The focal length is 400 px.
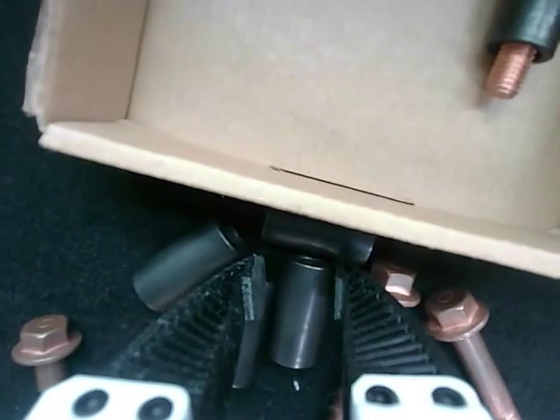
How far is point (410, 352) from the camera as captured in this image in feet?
0.292

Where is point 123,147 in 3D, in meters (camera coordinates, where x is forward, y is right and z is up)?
(0.093, -0.036, 0.014)

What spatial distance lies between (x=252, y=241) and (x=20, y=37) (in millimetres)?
103

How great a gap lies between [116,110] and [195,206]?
0.039 m

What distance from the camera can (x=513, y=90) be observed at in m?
0.117

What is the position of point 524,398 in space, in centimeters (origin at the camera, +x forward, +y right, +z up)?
(13.8, 8.6, -6.7)

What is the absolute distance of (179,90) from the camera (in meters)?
0.130

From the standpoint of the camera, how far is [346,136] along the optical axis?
0.129 meters

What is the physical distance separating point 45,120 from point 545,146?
143 mm

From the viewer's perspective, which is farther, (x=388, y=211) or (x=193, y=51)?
(x=193, y=51)

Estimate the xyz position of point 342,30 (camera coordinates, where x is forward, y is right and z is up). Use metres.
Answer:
(0.125, 0.020, 0.055)

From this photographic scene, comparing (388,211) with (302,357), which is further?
(302,357)

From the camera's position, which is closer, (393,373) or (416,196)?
(393,373)

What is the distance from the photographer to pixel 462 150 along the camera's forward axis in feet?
0.419

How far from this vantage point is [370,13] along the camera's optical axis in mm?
123

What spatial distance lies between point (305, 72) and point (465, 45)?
49 millimetres

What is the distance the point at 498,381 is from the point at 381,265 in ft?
0.179

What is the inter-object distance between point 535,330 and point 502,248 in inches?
2.50

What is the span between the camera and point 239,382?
14.1 cm

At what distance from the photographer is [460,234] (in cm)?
9.4

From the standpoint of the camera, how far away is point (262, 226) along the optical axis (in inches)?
5.18
